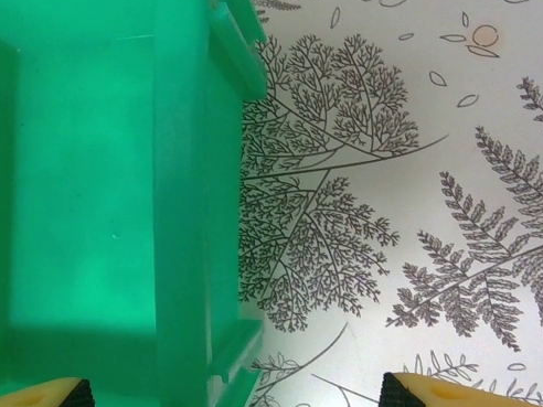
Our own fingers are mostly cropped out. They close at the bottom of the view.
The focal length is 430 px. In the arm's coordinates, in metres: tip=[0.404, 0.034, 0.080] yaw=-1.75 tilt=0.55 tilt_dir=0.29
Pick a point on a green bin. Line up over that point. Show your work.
Green bin: pixel (57, 104)
Spot straight below the gripper: (237, 395)
Gap right in the image ≈ -0.092 m
Gap up in the image ≈ 0.094 m
Image right, in the arm's axes = (cos(yaw), sin(yaw)) = (cos(-1.75), sin(-1.75)) = (-0.178, -0.984)
Image up, in the arm's axes = (-sin(yaw), cos(yaw)) = (0.984, -0.178)
Move = gap right × image right + gap up × image up = -0.092 × (-0.178, -0.984) + 0.094 × (0.984, -0.178) = (0.109, 0.074) m
Target = tip + move = (0.404, 0.034) + (0.109, 0.074) = (0.513, 0.108) m
Length of the move = √(0.109² + 0.074²) = 0.132 m
Lined up before moving (within 0.02 m)? 0.132 ≥ 0.02, so no
